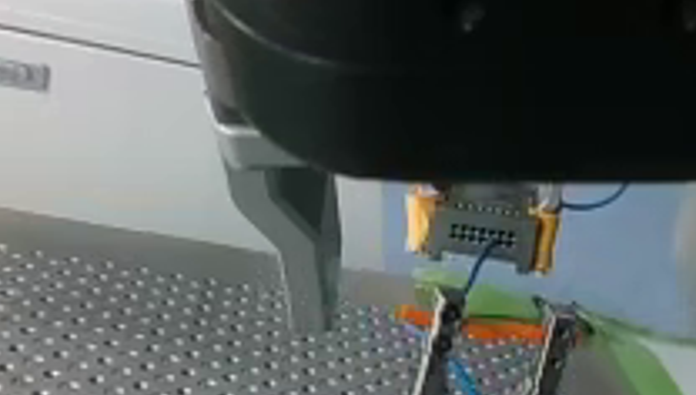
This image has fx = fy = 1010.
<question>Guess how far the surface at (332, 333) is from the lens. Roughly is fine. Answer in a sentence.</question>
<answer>The camera sees the surface at (332, 333) at a depth of 58 centimetres.</answer>
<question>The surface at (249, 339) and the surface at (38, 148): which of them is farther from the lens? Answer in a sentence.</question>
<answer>Ranking the surface at (249, 339) and the surface at (38, 148) by depth, the farther comes out as the surface at (38, 148).</answer>
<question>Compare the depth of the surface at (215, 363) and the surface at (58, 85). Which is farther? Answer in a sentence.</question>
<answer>Of the surface at (215, 363) and the surface at (58, 85), the one sitting further away is the surface at (58, 85).</answer>
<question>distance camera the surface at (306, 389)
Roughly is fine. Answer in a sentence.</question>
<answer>Looking through the camera, the surface at (306, 389) is about 52 centimetres away.</answer>
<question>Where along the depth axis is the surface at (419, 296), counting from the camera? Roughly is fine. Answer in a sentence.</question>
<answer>In this image, the depth of the surface at (419, 296) is roughly 67 centimetres.</answer>
